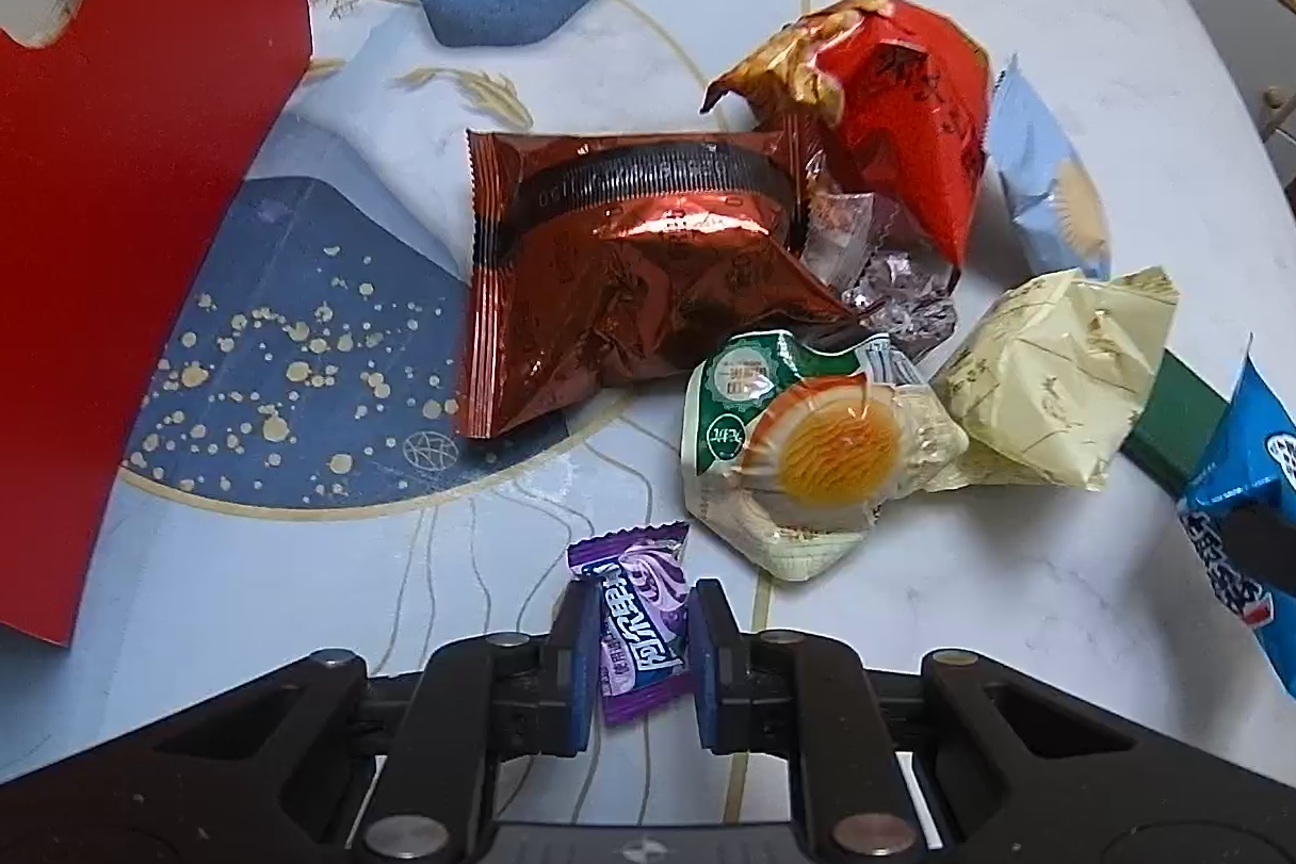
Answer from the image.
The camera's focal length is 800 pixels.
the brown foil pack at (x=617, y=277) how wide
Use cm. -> 5.9 cm
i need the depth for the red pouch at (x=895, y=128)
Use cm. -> 20.6 cm
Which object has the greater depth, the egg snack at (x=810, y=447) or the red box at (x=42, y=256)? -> the egg snack
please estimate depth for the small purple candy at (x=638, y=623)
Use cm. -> 15.0 cm
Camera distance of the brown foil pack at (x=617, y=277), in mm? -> 172 mm
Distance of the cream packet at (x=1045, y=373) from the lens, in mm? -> 182 mm
